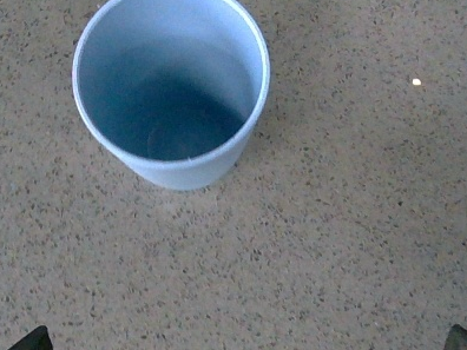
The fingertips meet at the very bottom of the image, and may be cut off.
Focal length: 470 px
pre-approach end effector alignment for the cup at 173,83 (inches; positive means right and down) = -0.9, -0.6
fingertips to the cup at 173,83 along approach axis (inches) = 7.6
